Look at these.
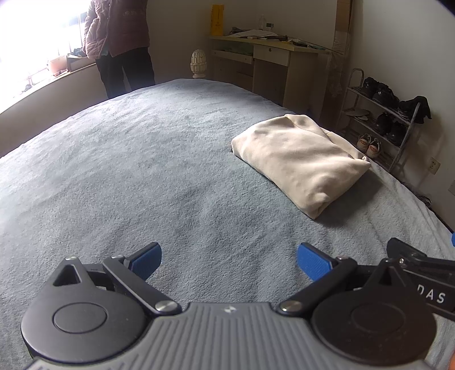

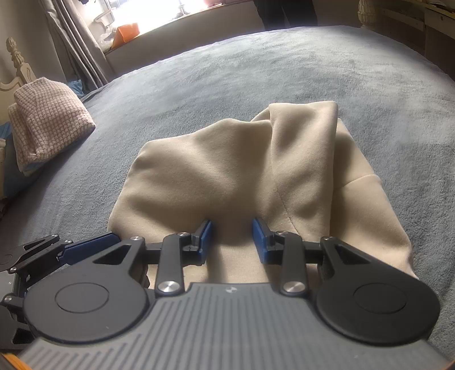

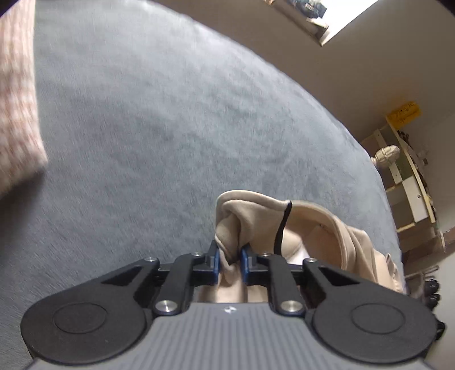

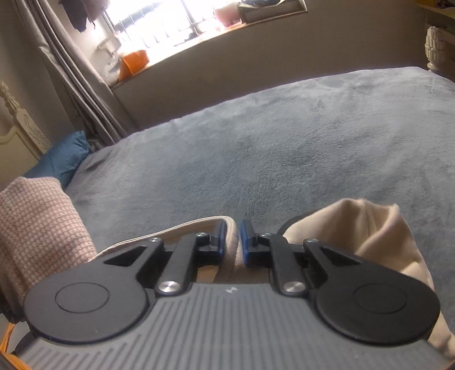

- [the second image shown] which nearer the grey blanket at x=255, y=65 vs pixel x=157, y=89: The grey blanket at x=255, y=65.
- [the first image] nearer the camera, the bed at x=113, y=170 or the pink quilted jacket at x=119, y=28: The bed.
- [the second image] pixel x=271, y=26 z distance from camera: 107.6 cm.
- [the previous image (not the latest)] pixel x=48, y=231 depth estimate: 9.9 cm.
